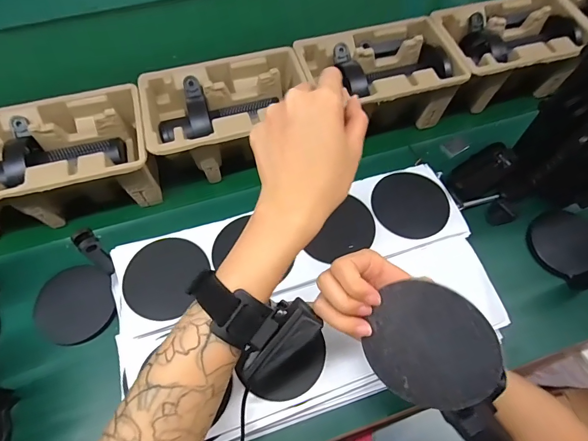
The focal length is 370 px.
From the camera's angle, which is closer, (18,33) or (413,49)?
(413,49)

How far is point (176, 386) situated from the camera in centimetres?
24.0

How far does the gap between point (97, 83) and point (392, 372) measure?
3.917ft

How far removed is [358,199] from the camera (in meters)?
0.459

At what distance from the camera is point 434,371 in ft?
0.830

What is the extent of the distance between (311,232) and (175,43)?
3.627 feet

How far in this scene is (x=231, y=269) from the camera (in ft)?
0.848

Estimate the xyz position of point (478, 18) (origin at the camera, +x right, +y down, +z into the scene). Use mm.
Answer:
(290, -316, 583)

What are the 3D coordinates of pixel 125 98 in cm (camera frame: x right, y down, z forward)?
(-23.5, -16.9, 52.6)

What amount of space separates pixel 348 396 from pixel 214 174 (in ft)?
1.134

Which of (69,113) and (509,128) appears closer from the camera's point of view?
(69,113)

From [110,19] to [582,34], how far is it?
1.089 m

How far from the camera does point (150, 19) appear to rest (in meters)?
1.080

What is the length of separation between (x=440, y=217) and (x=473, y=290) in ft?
0.307

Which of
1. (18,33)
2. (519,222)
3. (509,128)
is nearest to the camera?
(519,222)

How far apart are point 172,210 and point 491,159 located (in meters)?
0.491

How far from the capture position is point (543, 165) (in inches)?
19.53

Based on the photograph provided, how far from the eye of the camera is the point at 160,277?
0.416m

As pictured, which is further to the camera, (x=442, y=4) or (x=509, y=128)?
(x=442, y=4)

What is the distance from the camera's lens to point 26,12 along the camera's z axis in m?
0.912

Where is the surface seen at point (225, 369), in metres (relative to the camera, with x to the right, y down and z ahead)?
(-0.047, 0.104, 0.253)

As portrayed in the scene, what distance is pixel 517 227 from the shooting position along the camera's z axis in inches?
20.23

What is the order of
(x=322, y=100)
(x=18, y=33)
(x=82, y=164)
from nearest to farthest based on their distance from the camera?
1. (x=322, y=100)
2. (x=82, y=164)
3. (x=18, y=33)
